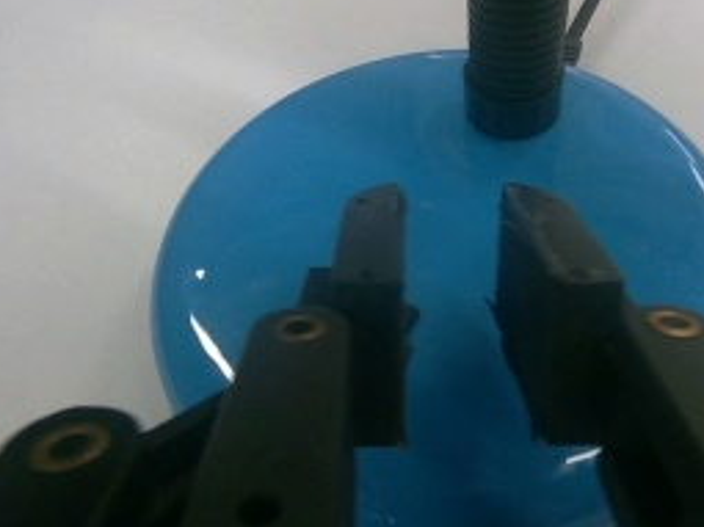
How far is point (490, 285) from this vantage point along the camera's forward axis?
123 millimetres

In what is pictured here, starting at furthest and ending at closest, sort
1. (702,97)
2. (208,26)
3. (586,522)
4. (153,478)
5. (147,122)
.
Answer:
(208,26) > (147,122) > (702,97) > (586,522) > (153,478)

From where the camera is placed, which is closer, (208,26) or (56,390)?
(56,390)

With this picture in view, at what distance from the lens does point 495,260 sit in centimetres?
12.6

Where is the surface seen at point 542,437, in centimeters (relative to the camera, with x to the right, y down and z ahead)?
(2.6, 2.4, 8.1)

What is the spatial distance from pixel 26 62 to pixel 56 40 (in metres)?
0.016

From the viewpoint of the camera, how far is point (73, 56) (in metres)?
0.242

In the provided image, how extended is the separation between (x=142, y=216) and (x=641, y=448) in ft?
0.516

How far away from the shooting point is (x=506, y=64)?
130 mm

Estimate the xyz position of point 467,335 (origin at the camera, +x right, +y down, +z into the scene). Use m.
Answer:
(0.023, 0.014, 0.117)

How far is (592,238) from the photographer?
0.082 meters

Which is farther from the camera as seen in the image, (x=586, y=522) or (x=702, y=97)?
(x=702, y=97)

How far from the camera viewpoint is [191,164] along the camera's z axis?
19.5 centimetres

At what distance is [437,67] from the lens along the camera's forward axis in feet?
0.537

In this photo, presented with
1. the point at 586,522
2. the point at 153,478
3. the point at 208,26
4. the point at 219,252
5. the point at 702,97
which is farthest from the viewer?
the point at 208,26

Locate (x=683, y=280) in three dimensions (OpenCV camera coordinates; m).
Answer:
(0.068, 0.003, 0.117)

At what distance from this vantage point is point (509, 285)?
0.310 ft

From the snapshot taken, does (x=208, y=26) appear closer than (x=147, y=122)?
No

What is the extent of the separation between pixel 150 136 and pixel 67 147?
0.029 m

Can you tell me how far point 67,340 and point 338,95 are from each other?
97 mm

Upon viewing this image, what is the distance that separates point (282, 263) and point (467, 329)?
0.044 meters

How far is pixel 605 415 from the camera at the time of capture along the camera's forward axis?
7.4 centimetres
